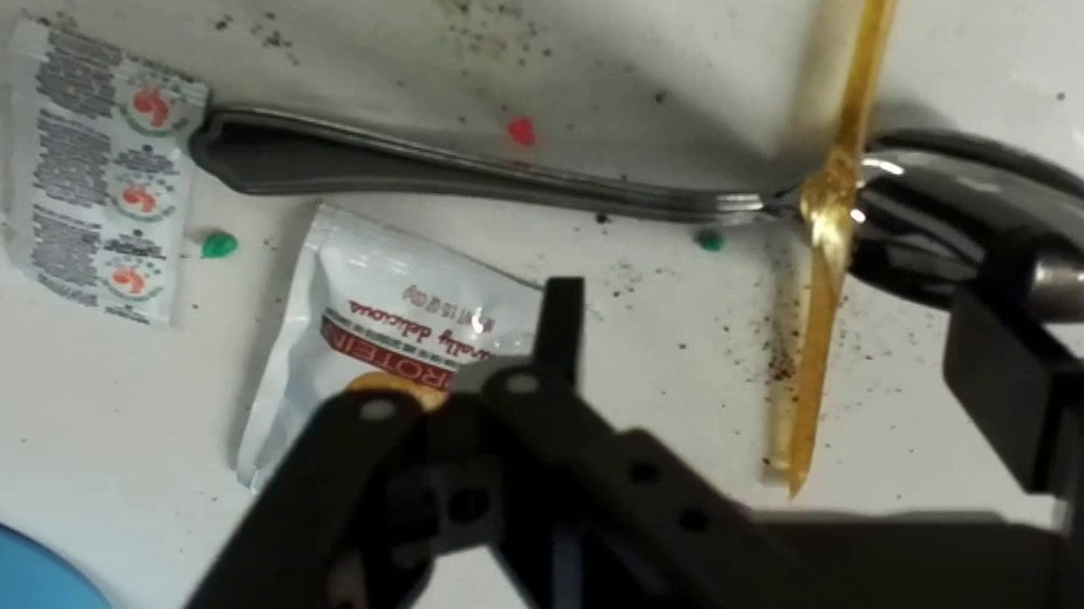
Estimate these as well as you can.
> Is the white protein snack packet at [401, 309] nearer to the camera than the gold twisted strip at [831, 222], or the other way round? Answer in a sentence.
The gold twisted strip is nearer.
> What's the range from the camera to the small printed sachet at [106, 172]? Use millimetres. Answer in a sentence.
I'd estimate 190 mm.
> will need to grip the small printed sachet at [106, 172], how wide is it
Use millimetres. Tell me briefly.
About 39 mm across.
> How much distance separates the camera from the metal spoon at [1025, 202]? Use millimetres. Tell me briefly.
Depth: 157 mm.
